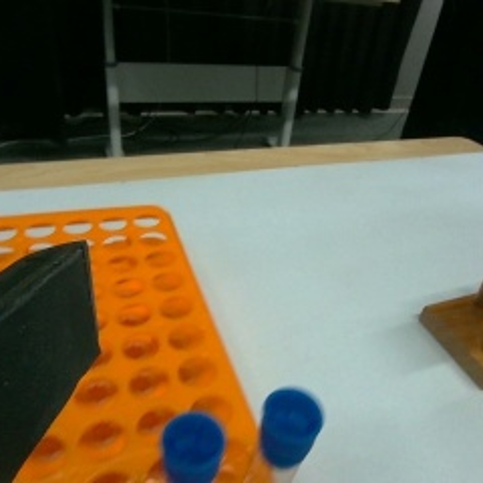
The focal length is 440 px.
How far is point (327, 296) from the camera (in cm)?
33.9
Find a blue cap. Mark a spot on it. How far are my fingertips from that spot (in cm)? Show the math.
Where the fingertips would meet: pixel (305, 271), depth ≈ 11.4 cm
Blue cap: pixel (292, 417), depth ≈ 11.6 cm
Forward = object depth - fingertip depth = 11.6 - 11.4 = 0.2 cm
Right of the fingertips ≈ -0.3 cm
Down from the fingertips ≈ 3.9 cm
Distance = √(forward² + right² + down²) = √(0.2² + (-0.3)² + 3.9²) = 3.9 cm
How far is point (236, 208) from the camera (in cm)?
42.8
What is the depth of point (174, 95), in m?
1.777
